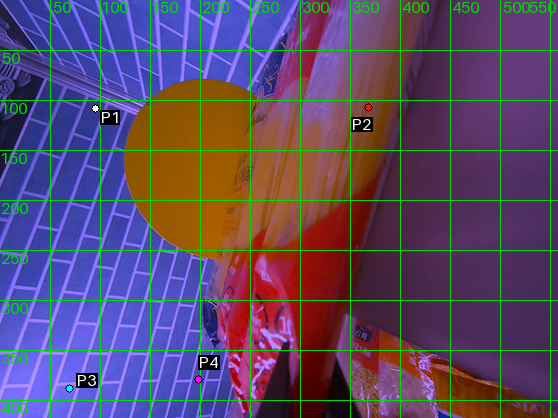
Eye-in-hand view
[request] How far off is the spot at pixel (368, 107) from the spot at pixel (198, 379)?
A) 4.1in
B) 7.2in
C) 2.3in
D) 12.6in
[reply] A)
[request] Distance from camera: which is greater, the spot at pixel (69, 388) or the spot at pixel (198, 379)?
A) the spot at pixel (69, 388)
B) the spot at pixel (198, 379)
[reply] A)
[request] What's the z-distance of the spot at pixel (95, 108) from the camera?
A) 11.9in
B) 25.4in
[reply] B)
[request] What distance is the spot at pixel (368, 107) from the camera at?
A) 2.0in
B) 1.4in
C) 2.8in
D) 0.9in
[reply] C)
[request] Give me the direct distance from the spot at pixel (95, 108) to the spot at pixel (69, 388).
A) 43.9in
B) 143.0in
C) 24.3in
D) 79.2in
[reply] C)
